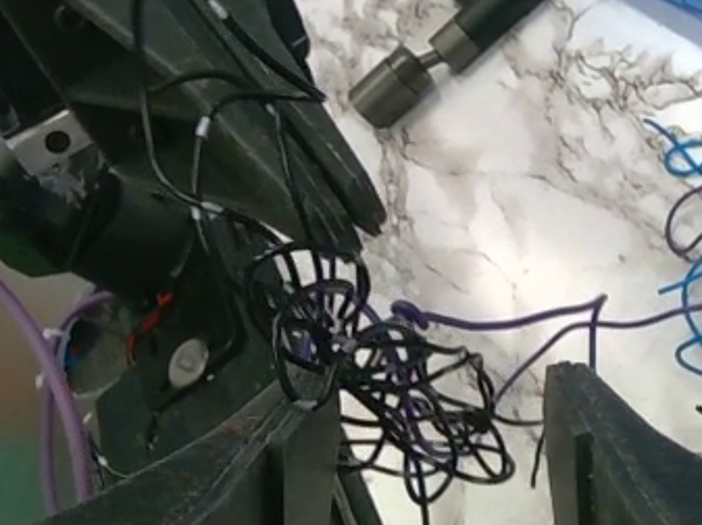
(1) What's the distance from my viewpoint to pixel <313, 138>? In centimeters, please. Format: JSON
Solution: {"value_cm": 15.2}
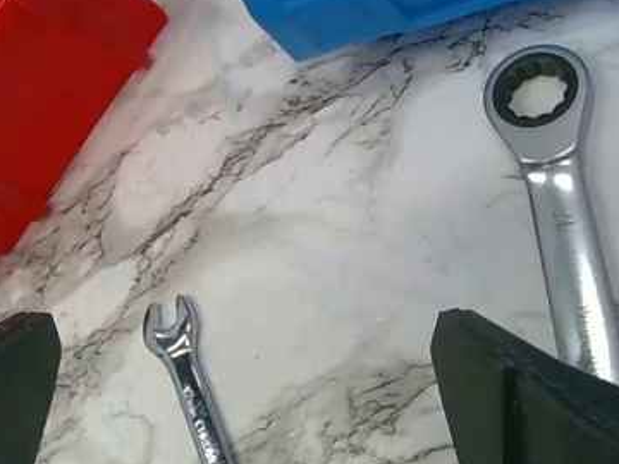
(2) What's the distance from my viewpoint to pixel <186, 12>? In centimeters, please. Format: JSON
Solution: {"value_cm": 31.9}
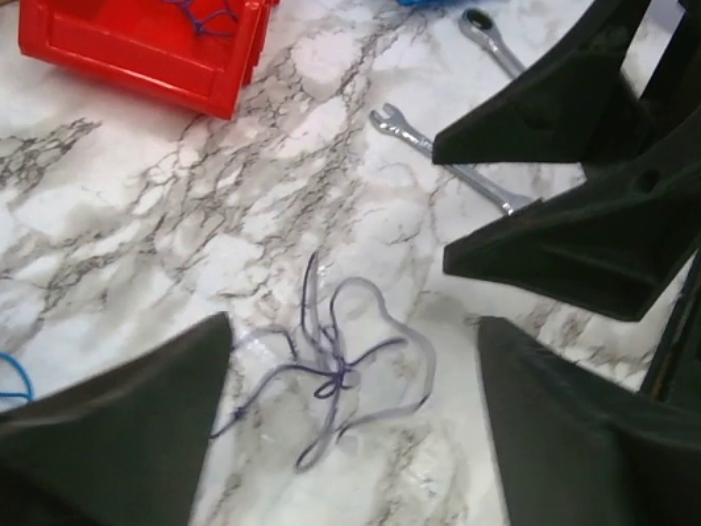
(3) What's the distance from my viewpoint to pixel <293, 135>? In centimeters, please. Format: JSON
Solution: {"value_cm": 35.7}
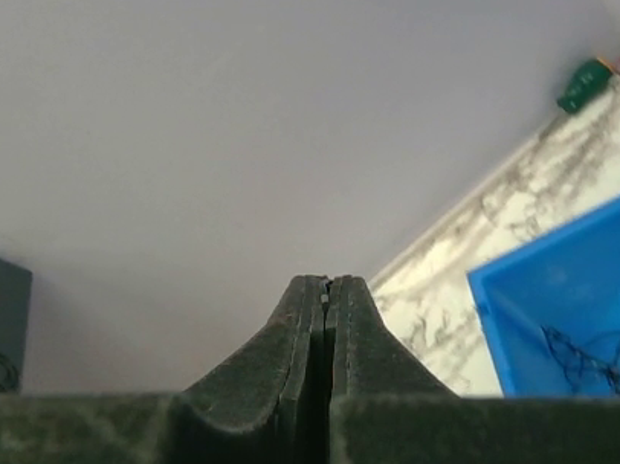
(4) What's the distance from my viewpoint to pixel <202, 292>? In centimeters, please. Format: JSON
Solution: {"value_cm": 63.1}
